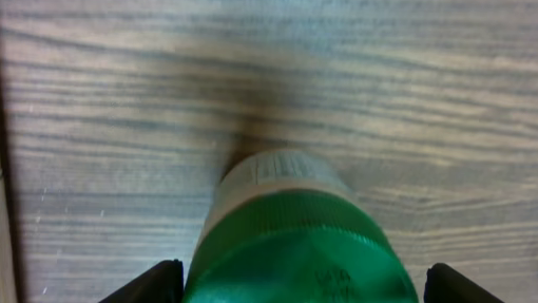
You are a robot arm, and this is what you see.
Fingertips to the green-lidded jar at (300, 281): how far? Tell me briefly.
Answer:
The green-lidded jar at (300, 281) sits 22mm from the gripper's fingertips.
